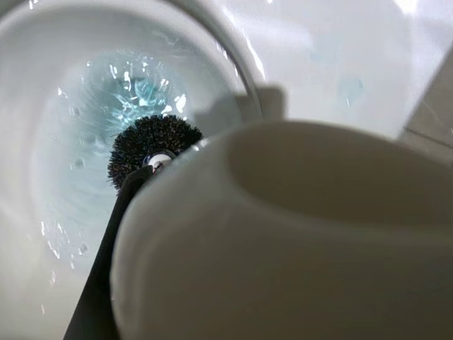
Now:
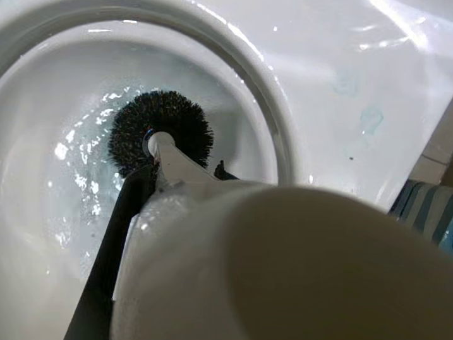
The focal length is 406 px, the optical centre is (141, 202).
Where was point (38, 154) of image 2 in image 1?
[23, 127]
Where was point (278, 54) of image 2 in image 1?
[253, 17]
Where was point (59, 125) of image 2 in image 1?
[44, 97]
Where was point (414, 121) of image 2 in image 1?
[398, 91]
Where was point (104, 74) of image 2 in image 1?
[87, 44]
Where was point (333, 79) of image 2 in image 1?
[310, 44]
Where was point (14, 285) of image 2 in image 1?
out of view
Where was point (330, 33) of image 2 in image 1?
out of view
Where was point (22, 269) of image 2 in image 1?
[5, 243]
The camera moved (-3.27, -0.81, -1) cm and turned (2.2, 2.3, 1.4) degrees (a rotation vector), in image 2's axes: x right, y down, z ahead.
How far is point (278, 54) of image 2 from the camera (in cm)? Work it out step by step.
In image 1: (253, 17)
Lens distortion: small
Corrected for the turn = (253, 17) rotated by (-2.2, -2.3, -1.4) degrees = (230, 35)
Disparity in x = 230 − 278 = -48 px
Pixels from centre = 230 − 141 = 89 px
Depth = (focal length × move right − pixels from centre × move ahead) / disparity = (406 × (-3.27) − 89 × (-1)) / (-48) = (-1327.62 − (-89)) / (-48) = -1238.62 / (-48) = 25.8 cm
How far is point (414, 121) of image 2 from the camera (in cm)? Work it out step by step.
In image 1: (398, 91)
Lens distortion: small
Corrected for the turn = (398, 91) rotated by (-2.2, -2.3, -1.4) degrees = (371, 104)
Disparity in x = 371 − 414 = -43 px
Pixels from centre = 371 − 141 = 230 px
Depth = (focal length × move right − pixels from centre × move ahead) / disparity = (406 × (-3.27) − 230 × (-1)) / (-43) = (-1327.62 − (-230)) / (-43) = -1097.62 / (-43) = 25.5 cm
